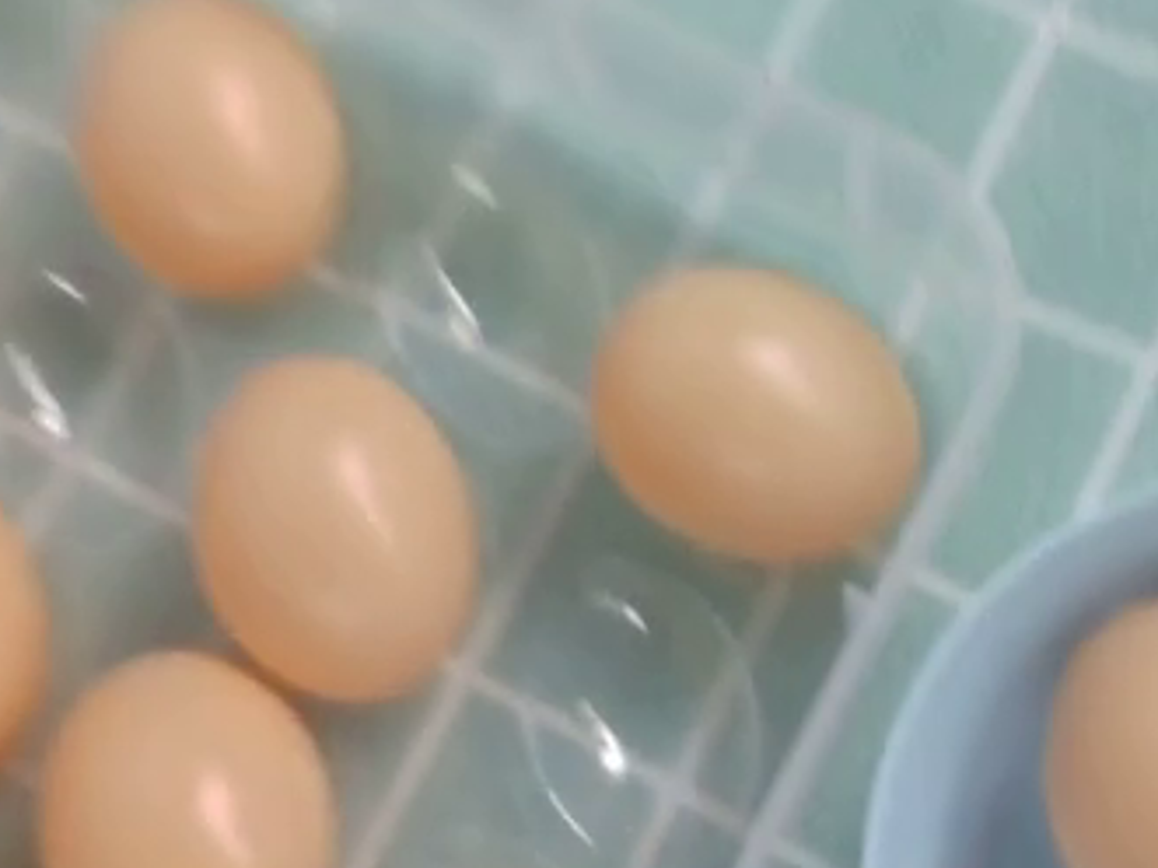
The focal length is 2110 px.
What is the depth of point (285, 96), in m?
0.34
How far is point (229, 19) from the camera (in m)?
0.34
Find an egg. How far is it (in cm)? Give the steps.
Position in the image: (337, 547)
Opposite edges: (335, 358), (335, 698)
Size in pixels = 698 - 358 = 340 px
Real size: about 5.2 cm
Distance from the camera = focal length * real size / size in pixels = 2110 * 5.2 / 340 = 32.3 cm
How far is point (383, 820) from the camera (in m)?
0.33
